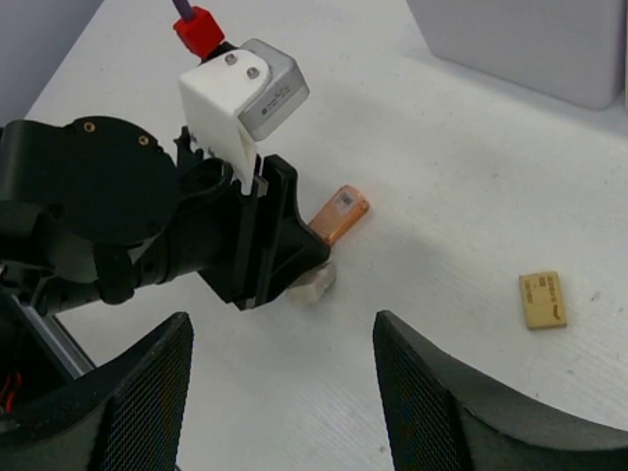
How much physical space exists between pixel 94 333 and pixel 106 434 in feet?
1.50

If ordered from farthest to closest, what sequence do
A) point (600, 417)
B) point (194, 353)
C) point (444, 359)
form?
point (194, 353)
point (600, 417)
point (444, 359)

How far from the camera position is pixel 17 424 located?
0.07 m

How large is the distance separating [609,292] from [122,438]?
1.038ft

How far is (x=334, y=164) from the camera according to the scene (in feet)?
1.44

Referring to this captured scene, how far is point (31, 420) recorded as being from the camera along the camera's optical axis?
74 mm

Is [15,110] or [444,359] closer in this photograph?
[444,359]

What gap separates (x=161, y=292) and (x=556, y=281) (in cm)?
31.4

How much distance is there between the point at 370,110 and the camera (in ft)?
1.44

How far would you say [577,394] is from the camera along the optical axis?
315 mm

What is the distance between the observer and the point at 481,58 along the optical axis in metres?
0.39

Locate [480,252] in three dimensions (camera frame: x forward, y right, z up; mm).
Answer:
(365, 110, -12)

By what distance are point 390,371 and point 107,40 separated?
62.8 centimetres

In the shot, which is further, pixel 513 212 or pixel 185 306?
pixel 185 306

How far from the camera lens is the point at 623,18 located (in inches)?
11.00

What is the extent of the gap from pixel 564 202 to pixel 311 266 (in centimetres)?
17.2

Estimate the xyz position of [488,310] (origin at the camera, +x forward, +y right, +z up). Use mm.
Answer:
(351, 111, -48)

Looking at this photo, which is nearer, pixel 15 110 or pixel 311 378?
pixel 311 378

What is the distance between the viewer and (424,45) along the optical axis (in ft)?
1.44

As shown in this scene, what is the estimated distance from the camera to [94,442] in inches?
2.78

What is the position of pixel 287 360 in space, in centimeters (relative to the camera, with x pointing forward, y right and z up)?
(39.9, -2.0, -9.2)

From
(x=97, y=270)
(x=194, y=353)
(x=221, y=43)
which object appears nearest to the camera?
(x=97, y=270)

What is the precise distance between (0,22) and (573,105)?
0.63 meters
